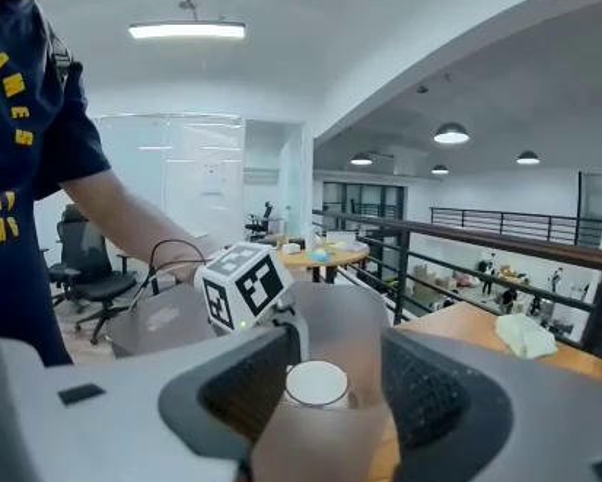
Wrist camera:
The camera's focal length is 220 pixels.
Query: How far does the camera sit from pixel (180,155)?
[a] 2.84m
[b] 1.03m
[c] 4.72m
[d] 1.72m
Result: a
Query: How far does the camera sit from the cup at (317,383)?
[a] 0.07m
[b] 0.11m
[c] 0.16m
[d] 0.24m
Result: d
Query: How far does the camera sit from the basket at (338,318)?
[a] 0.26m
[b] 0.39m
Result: b
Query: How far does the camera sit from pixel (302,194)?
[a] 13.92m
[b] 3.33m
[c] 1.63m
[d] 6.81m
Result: b
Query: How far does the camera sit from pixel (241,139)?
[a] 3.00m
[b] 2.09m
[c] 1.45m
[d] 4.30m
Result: a
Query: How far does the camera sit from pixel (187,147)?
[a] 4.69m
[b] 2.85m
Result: b
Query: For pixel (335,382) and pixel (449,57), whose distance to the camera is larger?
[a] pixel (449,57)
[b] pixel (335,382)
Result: a
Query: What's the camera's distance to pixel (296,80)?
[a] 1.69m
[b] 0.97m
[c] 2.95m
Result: c
